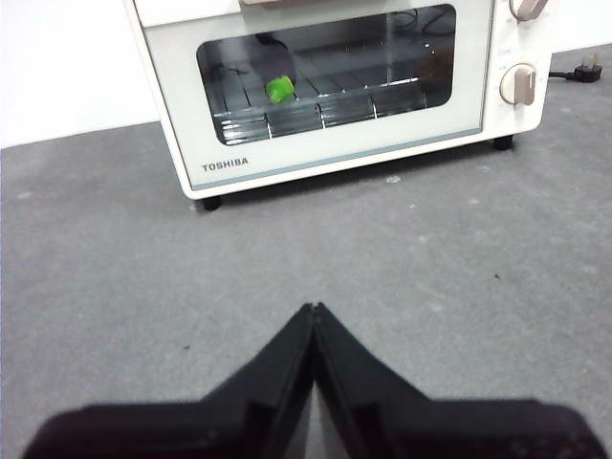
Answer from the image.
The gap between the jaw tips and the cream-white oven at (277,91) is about 30.0 cm.
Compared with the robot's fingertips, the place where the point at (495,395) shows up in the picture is lower.
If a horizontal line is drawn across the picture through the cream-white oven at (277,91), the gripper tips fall below it.
